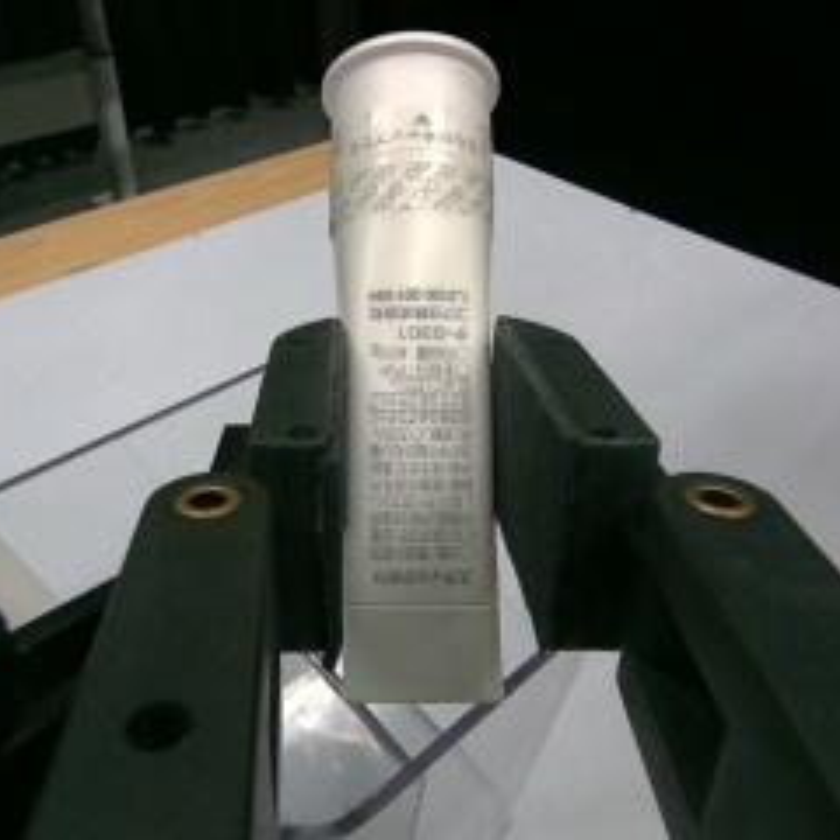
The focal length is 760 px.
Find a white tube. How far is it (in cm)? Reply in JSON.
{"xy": [414, 369], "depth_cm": 9.1}
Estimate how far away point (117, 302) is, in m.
0.332
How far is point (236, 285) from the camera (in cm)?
34.5
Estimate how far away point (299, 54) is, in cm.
249.5
